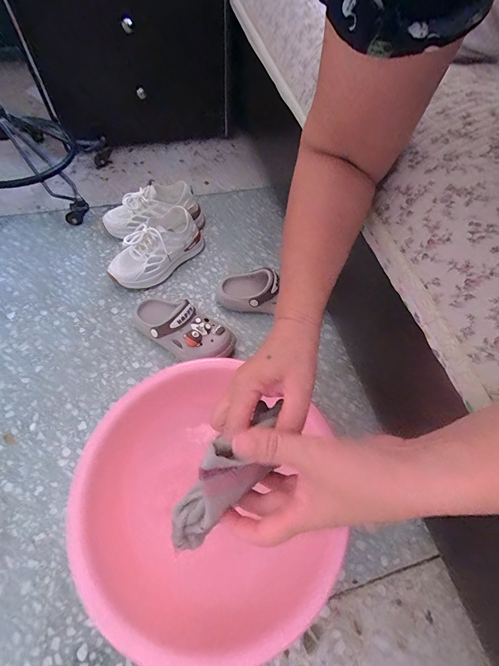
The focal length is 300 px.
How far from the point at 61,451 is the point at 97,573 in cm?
20.9

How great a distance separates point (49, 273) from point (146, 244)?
0.776 ft

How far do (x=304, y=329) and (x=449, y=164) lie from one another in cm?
18.9

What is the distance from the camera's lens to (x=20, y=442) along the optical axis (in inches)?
19.14

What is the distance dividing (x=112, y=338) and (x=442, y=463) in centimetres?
57.4

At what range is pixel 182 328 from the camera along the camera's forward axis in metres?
0.546

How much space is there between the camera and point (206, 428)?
475 millimetres

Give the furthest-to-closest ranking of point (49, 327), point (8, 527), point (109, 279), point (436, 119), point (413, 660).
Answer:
point (109, 279), point (49, 327), point (8, 527), point (413, 660), point (436, 119)

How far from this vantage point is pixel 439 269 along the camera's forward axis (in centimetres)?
25.1

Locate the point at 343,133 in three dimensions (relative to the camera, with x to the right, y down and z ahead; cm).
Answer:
(7.4, -15.6, 23.7)

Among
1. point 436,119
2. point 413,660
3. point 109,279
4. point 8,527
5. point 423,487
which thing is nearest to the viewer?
point 423,487

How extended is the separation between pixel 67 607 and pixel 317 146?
599mm

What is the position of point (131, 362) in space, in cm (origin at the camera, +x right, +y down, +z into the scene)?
(-22.3, 5.5, 57.4)

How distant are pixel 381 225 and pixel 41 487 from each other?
1.907 feet

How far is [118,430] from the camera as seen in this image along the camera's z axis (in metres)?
0.419

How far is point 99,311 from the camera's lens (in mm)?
629

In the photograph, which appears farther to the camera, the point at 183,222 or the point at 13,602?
the point at 183,222

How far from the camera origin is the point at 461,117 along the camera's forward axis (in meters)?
0.272

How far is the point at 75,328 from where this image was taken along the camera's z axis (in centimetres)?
60.6

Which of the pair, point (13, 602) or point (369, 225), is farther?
point (13, 602)

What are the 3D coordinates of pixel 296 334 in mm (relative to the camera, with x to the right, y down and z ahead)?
(40, 1, 257)

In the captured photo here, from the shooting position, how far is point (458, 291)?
0.237m

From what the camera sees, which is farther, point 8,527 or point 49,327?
point 49,327
